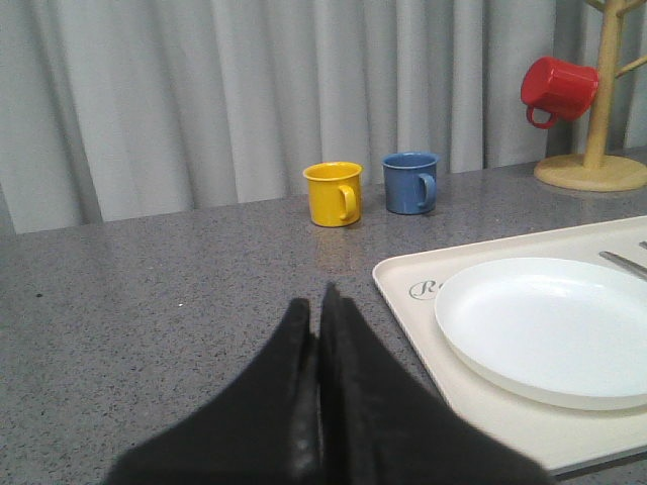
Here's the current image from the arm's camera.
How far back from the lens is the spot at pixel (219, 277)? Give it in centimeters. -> ~54.3 centimeters
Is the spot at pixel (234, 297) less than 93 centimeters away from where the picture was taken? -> Yes
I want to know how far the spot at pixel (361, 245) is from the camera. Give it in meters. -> ~0.588 meters
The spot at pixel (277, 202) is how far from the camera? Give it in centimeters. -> ~76.2 centimeters
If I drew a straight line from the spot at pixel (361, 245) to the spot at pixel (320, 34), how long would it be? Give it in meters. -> ~0.316 meters
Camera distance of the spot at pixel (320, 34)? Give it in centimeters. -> ~70.2 centimeters
